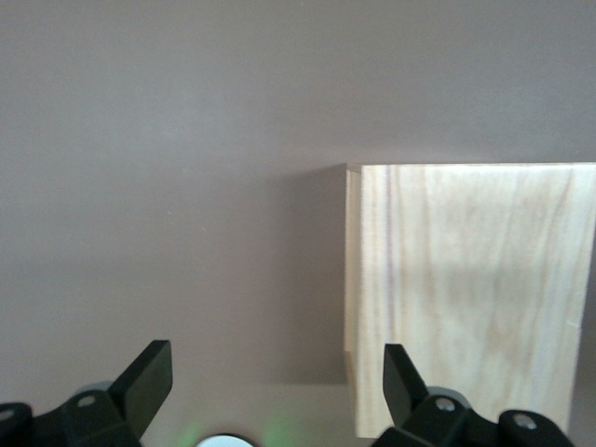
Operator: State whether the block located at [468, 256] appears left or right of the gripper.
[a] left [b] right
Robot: b
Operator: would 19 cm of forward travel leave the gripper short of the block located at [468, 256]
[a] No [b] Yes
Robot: b
